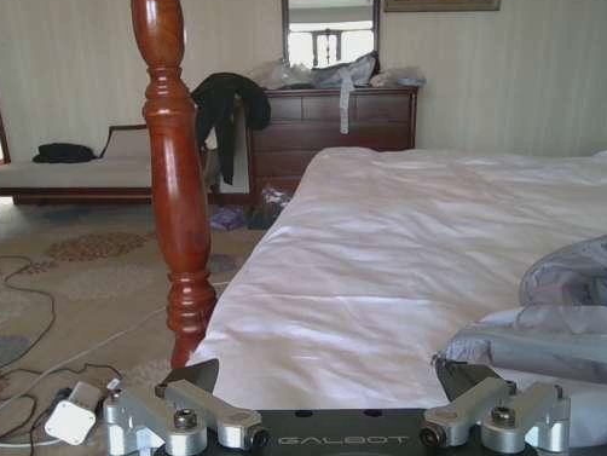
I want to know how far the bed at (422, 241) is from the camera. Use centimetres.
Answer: 75.2 cm
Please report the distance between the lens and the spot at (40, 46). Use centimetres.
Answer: 384.4 cm
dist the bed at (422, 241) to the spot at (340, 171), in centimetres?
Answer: 71.2 cm
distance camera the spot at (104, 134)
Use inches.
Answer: 156.5 in
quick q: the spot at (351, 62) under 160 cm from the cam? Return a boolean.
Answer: false
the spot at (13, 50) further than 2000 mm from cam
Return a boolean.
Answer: true
